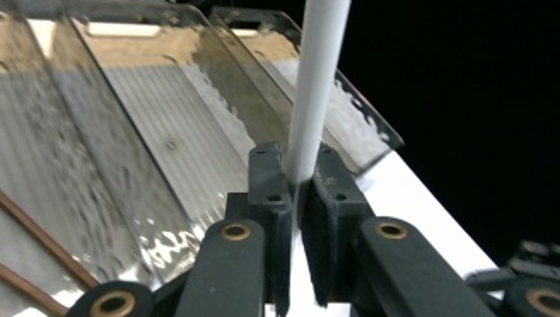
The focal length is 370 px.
Query: depth of the white chopstick at [325, 45]
Report lengths in inches. Reply in plain English.
Result: Its depth is about 2.7 inches.
Query: I need to know: is pixel [125, 234] nearer the camera than pixel [429, 154] is?
Result: Yes.
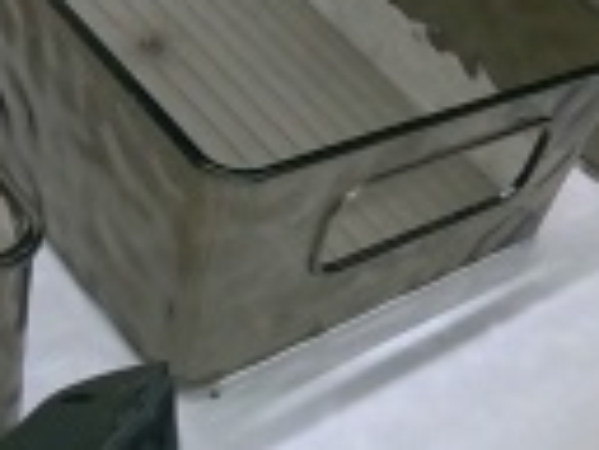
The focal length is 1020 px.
Query: depth of pixel [236, 77]
Report lengths in inches. Reply in plain English.
Result: Its depth is about 14.5 inches.
Query: I need to know: is pixel [208, 58] nearer the camera than pixel [400, 386] is?
Result: No.
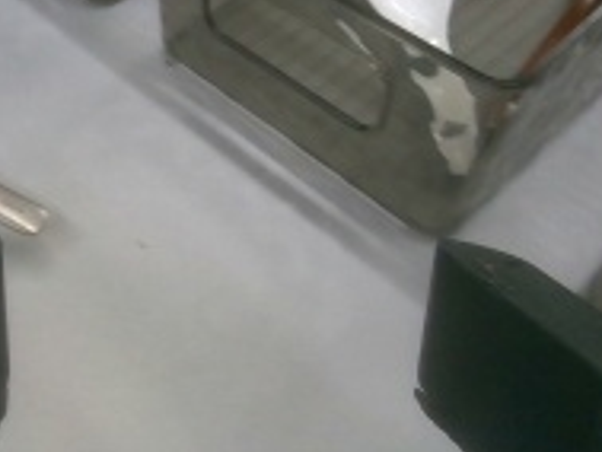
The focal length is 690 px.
Query: depth of pixel [39, 154]
Report lengths in inches. Reply in plain English.
Result: Its depth is about 10.5 inches.
Query: I need to know: is pixel [437, 348] nearer the camera than pixel [103, 154] is?
Result: Yes.
